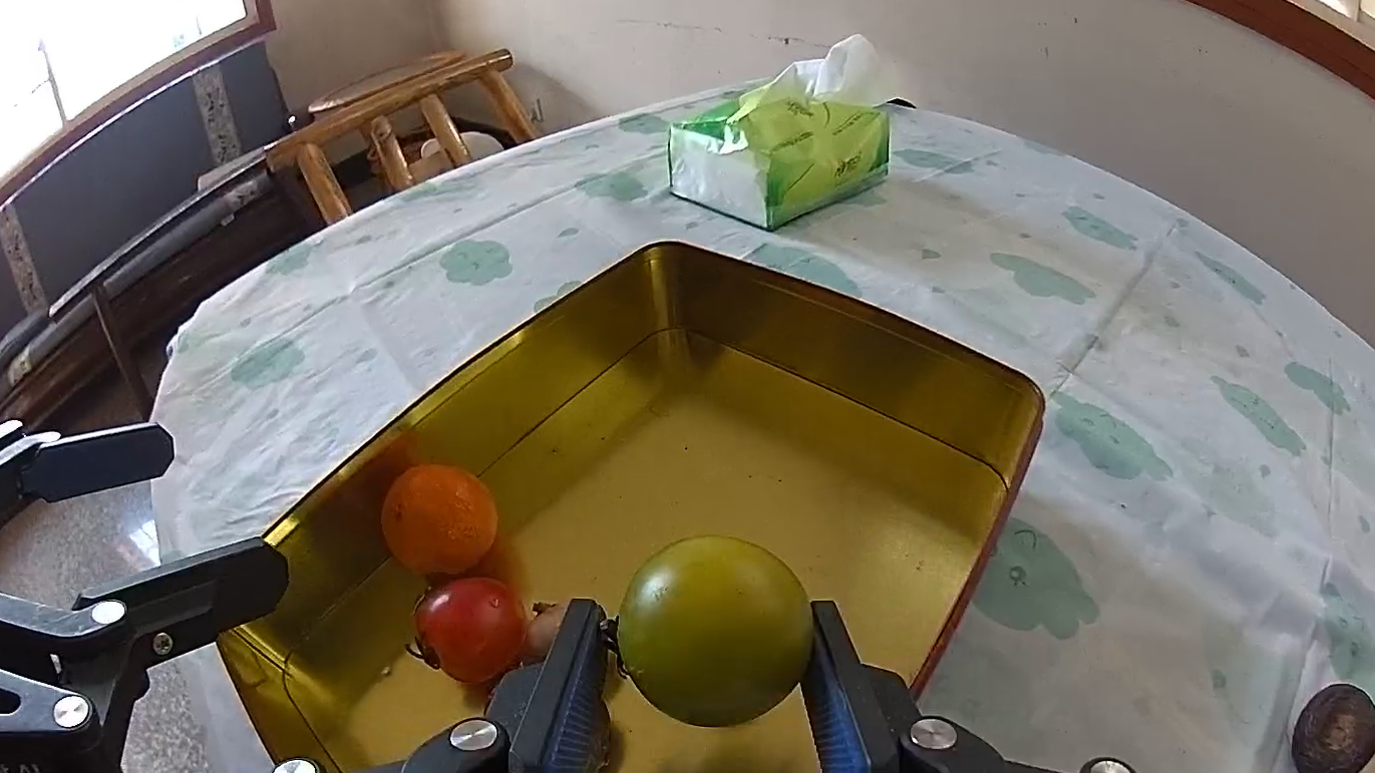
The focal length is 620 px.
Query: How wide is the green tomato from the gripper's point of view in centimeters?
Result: 3.4
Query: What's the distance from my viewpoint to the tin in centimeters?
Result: 18.8
